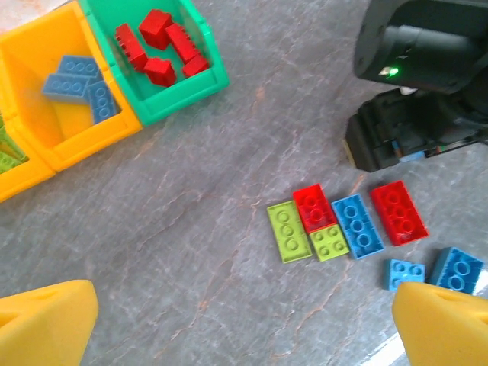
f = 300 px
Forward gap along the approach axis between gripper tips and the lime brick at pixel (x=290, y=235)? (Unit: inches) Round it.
About 8 inches.
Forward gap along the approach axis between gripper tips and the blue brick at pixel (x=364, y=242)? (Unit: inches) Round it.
About 7 inches.
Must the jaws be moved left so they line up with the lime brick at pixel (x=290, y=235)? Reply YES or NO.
NO.
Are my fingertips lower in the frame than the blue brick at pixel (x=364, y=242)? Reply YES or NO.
YES.
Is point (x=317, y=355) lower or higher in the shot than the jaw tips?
Lower.
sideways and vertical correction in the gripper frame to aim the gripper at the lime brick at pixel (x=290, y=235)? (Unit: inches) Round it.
Right: 2 inches, then down: 5 inches.
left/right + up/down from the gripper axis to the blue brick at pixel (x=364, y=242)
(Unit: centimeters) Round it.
Right: 13 centimeters, then down: 12 centimeters.
